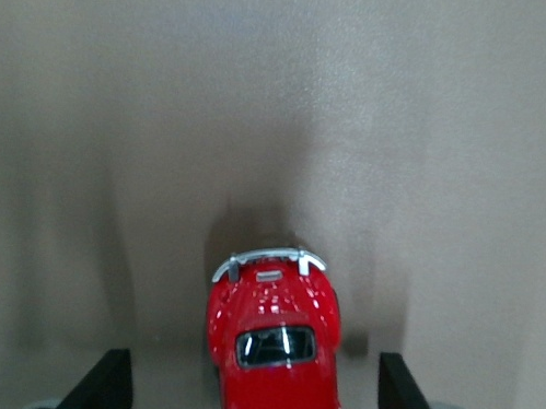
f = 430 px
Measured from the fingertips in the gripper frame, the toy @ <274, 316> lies 0.7 cm to the right, 3.2 cm up and 3.4 cm back.
